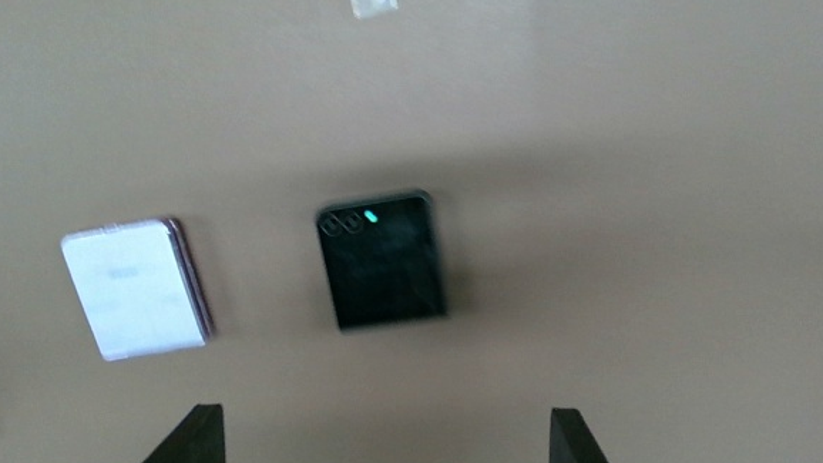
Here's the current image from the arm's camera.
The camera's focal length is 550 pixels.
Q: Tell me if the pale lavender-white phone seen at (134, 288) is wider than 1.4 inches.
A: yes
Q: Please tell me the depth of the pale lavender-white phone seen at (134, 288) as seen from the camera. Answer in a sentence.
A: The camera is separated from the pale lavender-white phone seen at (134, 288) by 13.8 inches.
